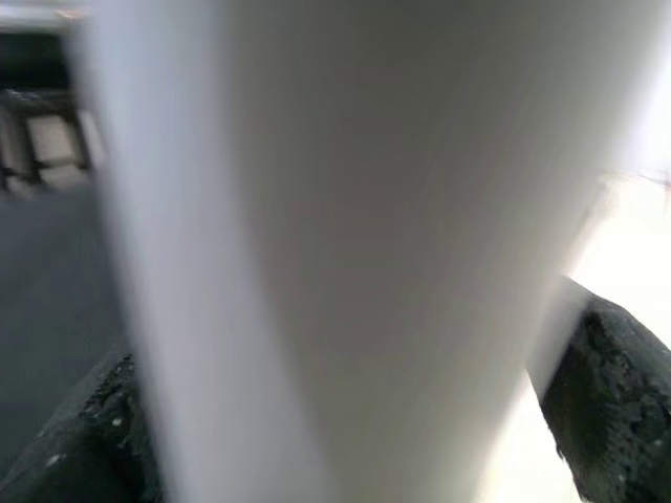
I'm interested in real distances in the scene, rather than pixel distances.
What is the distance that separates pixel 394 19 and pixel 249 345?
0.269 feet

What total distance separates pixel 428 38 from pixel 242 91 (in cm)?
4.8

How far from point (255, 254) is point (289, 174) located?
15 mm

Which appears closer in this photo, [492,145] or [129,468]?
[129,468]

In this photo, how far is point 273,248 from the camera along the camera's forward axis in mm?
64

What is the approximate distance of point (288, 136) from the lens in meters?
0.08

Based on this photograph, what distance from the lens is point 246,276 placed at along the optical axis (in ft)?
0.21

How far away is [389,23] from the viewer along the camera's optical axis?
0.334 ft

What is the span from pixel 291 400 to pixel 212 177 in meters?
0.05

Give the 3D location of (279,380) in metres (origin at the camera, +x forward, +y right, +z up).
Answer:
(0.088, -0.012, -0.028)

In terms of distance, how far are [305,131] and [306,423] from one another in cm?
5.7

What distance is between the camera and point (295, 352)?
9.2 centimetres

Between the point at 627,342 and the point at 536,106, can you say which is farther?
the point at 536,106

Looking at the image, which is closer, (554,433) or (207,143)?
(554,433)

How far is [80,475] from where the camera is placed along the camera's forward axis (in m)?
0.06

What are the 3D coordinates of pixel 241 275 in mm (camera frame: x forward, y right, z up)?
(66, -15, -4)

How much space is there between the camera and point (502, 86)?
9.1 cm

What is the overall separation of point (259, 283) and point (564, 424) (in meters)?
0.06

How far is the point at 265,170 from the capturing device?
0.244ft

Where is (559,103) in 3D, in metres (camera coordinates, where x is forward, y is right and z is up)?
(0.094, 0.050, 0.032)

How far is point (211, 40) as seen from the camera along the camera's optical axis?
10.5 centimetres
